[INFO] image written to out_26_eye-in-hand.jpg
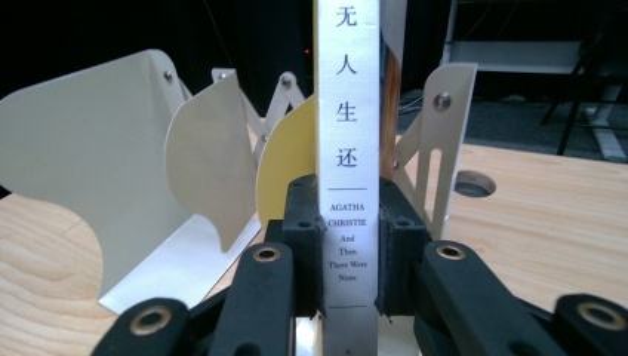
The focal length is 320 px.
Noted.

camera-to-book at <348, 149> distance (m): 0.078
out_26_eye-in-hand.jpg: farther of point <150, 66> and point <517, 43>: point <517, 43>
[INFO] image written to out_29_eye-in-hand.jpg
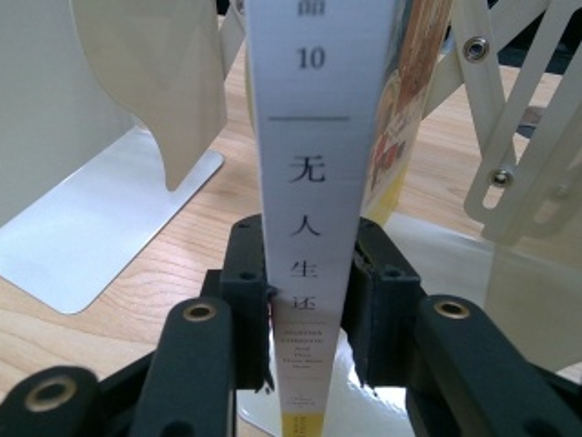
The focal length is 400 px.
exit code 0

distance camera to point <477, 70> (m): 0.168
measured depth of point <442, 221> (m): 0.227
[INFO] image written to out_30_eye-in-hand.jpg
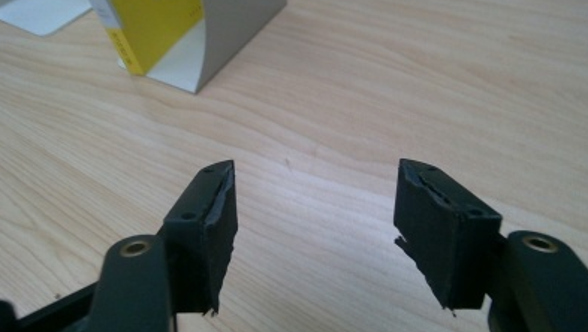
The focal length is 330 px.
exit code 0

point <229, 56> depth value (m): 0.248
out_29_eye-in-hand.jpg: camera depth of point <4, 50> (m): 0.190
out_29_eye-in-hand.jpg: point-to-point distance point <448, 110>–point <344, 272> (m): 0.275
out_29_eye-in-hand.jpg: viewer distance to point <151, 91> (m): 0.178
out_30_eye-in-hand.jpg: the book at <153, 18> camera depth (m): 0.235
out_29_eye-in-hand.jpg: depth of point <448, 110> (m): 0.306
